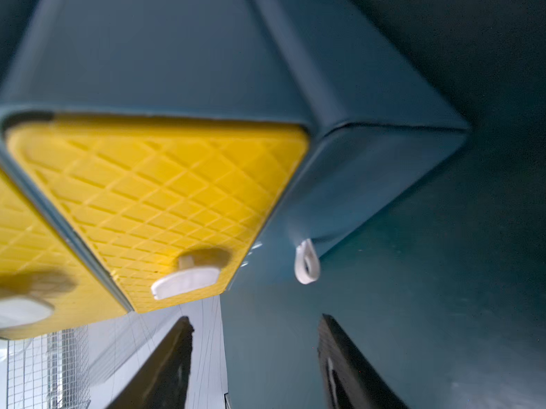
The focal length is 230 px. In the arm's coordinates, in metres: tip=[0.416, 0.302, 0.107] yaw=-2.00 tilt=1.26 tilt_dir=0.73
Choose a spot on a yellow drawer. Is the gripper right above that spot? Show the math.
Yellow drawer: at (161, 189)
Spot straight below the gripper: (413, 296)
Gap right in the picture ~ 0.011 m, ignoring height (the point only appears left of the landing spot because of the viewpoint)
Gap up in the picture ~ 0.055 m
Picture right, in the arm's axes = (cos(yaw), sin(yaw)) = (cos(-2.00), sin(-2.00)) = (-0.416, -0.909)
Picture up, in the arm's axes = (-sin(yaw), cos(yaw)) = (0.909, -0.416)
Move = gap right * picture right + gap up * picture up = 0.011 * (-0.416, -0.909) + 0.055 * (0.909, -0.416) = (0.045, -0.033) m
New position = tip + move = (0.416, 0.302) + (0.045, -0.033) = (0.461, 0.269) m
Distance to move = sqrt(0.045**2 + (-0.033)**2) = 0.056 m
Lined up (within 0.02 m)? 0.056 >= 0.02, so no
